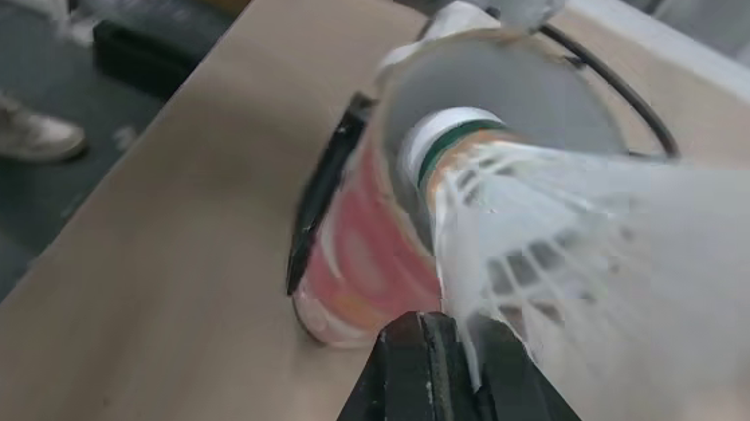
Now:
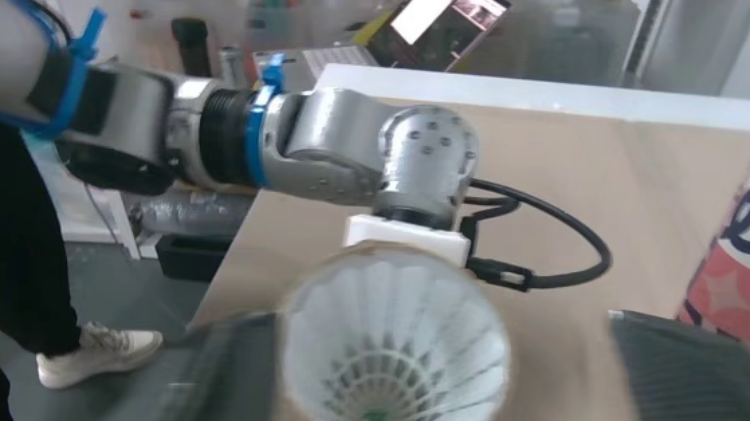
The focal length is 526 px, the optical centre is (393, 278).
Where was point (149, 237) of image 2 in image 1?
[87, 17]
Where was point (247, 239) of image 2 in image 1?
[245, 28]
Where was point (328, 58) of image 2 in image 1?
out of view
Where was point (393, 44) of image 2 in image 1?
out of view
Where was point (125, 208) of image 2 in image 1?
out of view
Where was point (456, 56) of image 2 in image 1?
out of view
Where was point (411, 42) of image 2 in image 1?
out of view
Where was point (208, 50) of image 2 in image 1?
out of view
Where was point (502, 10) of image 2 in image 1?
out of view
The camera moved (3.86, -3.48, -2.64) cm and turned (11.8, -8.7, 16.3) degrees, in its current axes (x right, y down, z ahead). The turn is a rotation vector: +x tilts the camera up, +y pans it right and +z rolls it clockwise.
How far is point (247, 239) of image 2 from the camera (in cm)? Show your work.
In image 1: (245, 28)
Lens distortion: small
Corrected for the turn = (245, 28) rotated by (-11.8, 8.7, -16.3) degrees = (291, 190)
Shift in y = 190 − 239 = -49 px
Pixels from centre = 190 − 278 = -88 px
Depth = (focal length × move down − pixels from centre × move ahead) ÷ shift = (526 × (-3.48) − (-88) × (-2.64)) ÷ (-49) = (-1830.48 − 232.32) ÷ (-49) = -2062.8 ÷ (-49) = 42.1 cm
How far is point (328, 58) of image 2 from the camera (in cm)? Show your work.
In image 1: out of view, so can't triangulate
Depth ≈ 93.4 cm
